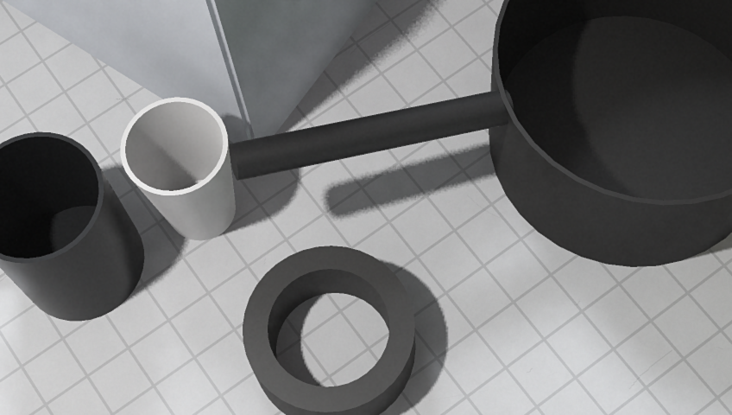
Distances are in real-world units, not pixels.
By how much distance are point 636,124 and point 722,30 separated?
8.9 cm

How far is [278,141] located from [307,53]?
0.148 m

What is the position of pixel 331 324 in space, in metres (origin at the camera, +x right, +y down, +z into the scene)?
(-0.023, 0.077, 0.810)

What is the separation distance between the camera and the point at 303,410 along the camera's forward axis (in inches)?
29.28

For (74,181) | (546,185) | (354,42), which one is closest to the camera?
(546,185)

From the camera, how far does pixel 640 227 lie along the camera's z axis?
0.747m

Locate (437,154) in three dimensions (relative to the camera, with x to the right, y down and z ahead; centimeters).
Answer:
(5.0, -3.7, 85.4)

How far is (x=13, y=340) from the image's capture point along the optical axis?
0.815 m

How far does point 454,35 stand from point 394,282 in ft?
0.704

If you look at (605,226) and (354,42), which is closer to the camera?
(605,226)

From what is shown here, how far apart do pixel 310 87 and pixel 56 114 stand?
0.602ft

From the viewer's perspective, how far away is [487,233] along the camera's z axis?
32.66 inches

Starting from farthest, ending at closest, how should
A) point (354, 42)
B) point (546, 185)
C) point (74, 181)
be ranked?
point (354, 42)
point (74, 181)
point (546, 185)

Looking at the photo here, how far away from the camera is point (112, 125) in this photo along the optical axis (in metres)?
0.873

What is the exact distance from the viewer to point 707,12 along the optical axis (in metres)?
0.847

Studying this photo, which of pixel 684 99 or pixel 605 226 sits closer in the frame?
pixel 605 226

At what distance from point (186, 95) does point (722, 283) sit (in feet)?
1.255

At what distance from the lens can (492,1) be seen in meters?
0.899

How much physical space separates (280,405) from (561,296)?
19.9 cm

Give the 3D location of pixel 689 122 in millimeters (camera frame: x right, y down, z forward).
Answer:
(225, -59, 850)

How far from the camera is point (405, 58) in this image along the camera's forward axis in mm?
884

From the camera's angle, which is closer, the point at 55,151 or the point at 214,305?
the point at 55,151

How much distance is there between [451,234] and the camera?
83.0cm
